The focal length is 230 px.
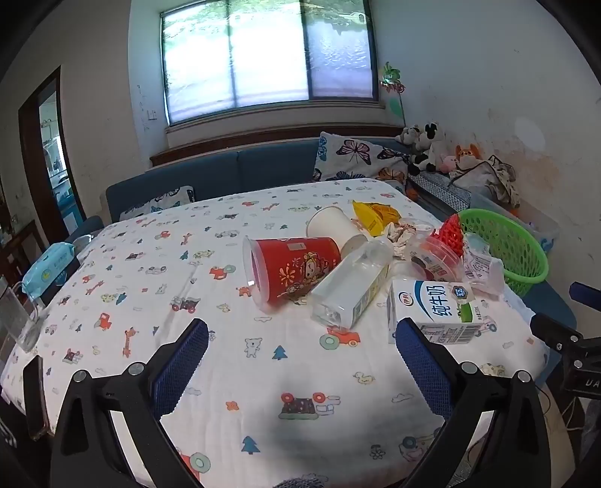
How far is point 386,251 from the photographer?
318 millimetres

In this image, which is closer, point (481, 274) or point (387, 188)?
point (481, 274)

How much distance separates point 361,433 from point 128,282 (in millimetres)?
440

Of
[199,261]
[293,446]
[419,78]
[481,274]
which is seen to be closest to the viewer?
[293,446]

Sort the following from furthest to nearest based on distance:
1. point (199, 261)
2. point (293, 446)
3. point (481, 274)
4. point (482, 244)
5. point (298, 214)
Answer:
point (298, 214) > point (199, 261) > point (482, 244) > point (481, 274) > point (293, 446)

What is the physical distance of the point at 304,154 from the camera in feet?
4.273

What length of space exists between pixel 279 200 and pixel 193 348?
53.6cm

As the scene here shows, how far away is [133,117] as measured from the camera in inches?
42.51

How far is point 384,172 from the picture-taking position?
1255 millimetres

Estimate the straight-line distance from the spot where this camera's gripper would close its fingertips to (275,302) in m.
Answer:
0.171

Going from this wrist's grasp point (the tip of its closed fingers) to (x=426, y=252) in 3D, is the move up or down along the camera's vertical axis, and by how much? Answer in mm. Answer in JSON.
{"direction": "up", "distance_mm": 39}

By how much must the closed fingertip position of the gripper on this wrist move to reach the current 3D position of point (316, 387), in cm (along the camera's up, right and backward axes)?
(-9.2, 1.6, -6.6)

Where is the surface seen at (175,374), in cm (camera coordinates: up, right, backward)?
(-4.6, -4.8, -7.2)

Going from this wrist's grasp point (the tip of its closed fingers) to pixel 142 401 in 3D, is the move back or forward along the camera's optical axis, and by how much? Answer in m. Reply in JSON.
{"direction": "back", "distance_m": 0.083}

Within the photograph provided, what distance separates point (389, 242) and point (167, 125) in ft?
7.420

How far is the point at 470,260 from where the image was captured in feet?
0.933

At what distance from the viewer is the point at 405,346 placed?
9.5cm

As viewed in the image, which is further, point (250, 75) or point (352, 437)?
point (250, 75)

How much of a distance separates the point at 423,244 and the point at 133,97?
189.7 cm

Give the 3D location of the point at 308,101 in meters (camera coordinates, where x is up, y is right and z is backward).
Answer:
(1.402, 0.074, -1.758)

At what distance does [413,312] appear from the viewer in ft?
0.680

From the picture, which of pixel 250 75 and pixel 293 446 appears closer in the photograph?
pixel 293 446

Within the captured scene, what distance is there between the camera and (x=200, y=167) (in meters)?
1.267

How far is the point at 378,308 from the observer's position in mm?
272

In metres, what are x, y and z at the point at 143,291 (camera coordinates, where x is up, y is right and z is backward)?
(-0.061, -0.268, -0.327)

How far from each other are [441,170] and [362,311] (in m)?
1.286

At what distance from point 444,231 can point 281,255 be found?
0.694ft
